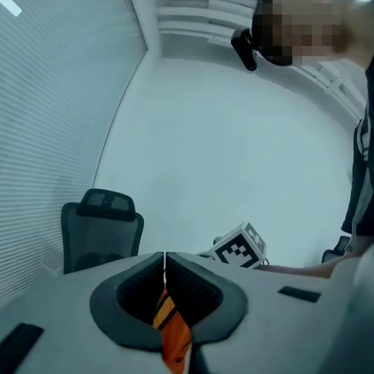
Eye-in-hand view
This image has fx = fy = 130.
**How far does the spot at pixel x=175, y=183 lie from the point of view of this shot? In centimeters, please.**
~94.0 centimeters.

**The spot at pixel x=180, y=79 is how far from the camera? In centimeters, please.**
~106.9 centimeters.

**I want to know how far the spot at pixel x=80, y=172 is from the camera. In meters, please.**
~0.648 meters.

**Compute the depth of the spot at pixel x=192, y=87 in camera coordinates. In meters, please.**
~1.079 meters.

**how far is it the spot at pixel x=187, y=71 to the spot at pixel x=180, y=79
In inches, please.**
~6.6 inches.

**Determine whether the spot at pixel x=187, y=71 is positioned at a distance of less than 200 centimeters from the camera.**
Yes.

